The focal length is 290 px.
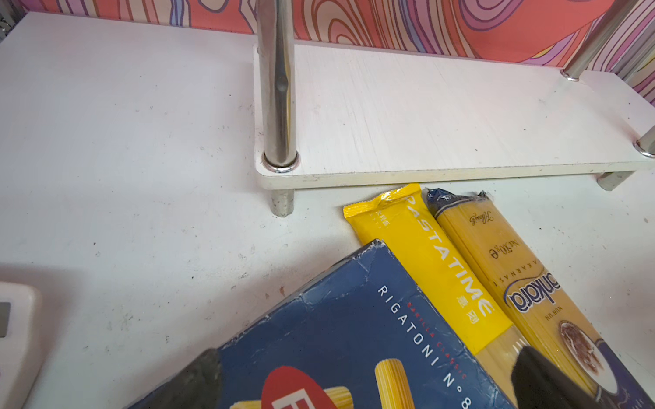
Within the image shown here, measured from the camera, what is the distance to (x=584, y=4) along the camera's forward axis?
21.09 inches

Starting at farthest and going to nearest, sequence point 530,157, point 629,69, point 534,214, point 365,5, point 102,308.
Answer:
point 629,69 → point 365,5 → point 534,214 → point 530,157 → point 102,308

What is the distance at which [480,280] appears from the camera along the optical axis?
0.843 ft

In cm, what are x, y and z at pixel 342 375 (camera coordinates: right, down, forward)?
(0.9, 8.7, 16.2)

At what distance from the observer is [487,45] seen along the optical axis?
579 mm

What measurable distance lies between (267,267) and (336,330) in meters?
0.11

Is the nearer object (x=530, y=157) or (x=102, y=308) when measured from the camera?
(x=102, y=308)

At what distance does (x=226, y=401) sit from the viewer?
149 mm

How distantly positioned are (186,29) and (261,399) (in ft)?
1.64

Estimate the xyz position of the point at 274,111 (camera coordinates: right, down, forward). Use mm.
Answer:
(-34, -59, 207)

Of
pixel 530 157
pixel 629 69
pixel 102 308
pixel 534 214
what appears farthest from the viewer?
pixel 629 69

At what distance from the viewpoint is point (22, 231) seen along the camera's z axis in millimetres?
269

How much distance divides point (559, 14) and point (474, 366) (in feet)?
2.35

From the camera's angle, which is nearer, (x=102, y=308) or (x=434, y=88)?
(x=102, y=308)

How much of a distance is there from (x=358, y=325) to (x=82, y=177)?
0.29m

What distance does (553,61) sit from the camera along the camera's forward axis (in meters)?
0.62

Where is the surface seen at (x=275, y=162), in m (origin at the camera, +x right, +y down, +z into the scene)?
(-0.039, -0.031, 0.242)

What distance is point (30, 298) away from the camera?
20.1 centimetres

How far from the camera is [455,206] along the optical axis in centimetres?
29.1

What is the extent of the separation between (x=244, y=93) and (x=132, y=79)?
131mm

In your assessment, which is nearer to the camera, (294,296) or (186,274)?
(294,296)

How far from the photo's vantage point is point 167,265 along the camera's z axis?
26.1cm

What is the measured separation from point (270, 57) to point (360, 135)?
0.12 m
